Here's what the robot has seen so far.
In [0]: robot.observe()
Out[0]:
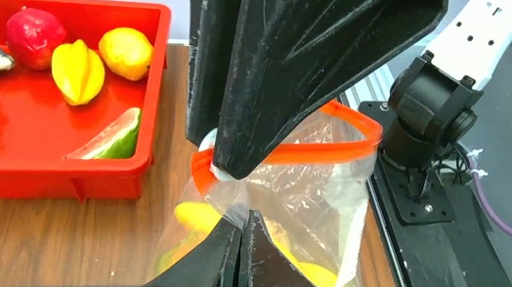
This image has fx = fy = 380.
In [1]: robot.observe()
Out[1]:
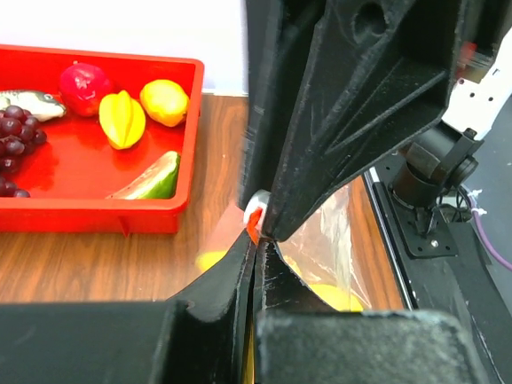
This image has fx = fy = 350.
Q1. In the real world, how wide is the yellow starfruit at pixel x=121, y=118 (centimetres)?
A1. 6.6 cm

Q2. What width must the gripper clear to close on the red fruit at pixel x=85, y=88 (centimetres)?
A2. 6.2 cm

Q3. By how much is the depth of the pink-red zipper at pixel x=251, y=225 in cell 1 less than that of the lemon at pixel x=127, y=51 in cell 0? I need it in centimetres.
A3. 35.9 cm

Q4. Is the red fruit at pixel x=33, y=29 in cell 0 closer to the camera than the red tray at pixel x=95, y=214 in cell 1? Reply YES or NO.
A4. NO

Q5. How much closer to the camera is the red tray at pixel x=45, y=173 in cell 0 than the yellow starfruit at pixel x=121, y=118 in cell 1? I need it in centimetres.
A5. 13.4 cm

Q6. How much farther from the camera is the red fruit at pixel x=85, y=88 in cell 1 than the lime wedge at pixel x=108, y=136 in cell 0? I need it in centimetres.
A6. 6.3 cm

